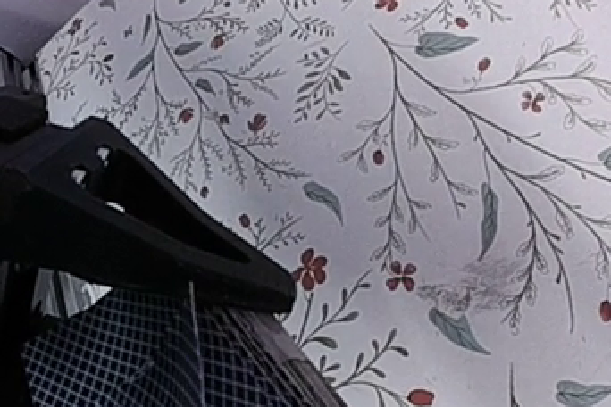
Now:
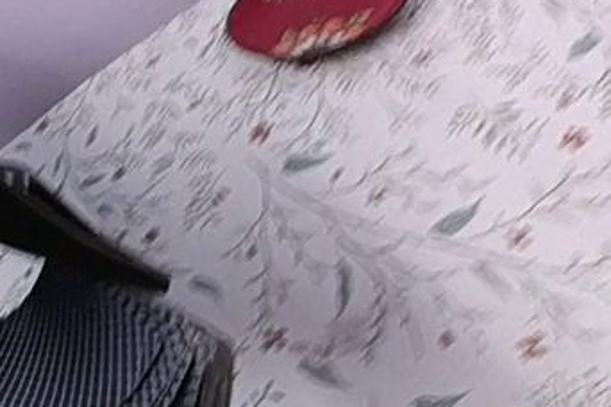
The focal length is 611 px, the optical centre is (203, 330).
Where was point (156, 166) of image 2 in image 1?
[262, 34]
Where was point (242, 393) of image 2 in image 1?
[360, 342]
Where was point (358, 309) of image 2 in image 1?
[504, 252]
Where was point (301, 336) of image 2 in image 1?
[433, 278]
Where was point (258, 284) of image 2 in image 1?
[385, 201]
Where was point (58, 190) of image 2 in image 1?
[148, 58]
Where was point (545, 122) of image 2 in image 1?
out of view
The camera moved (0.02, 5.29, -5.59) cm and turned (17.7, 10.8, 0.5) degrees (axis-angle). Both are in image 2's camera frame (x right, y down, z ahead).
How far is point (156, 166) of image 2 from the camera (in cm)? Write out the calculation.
In image 1: (262, 34)
Lens distortion: too large to triangulate
Depth by eye ≈ 43.8 cm
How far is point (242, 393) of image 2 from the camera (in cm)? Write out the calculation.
In image 1: (360, 342)
Lens distortion: small
Without the rotation = (360, 342) rotated by (-17.7, -10.8, -0.5) degrees = (247, 534)
Disparity in y = 534 - 393 = 141 px
Pixels from centre = 534 - 330 = 204 px
Depth = (focal length × move down - pixels from centre × move ahead) / disparity = (611 × 5.29 - 204 × (-5.59)) / 141 = (3232.19 - (-1140.36)) / 141 = 4372.55 / 141 = 31.0 cm
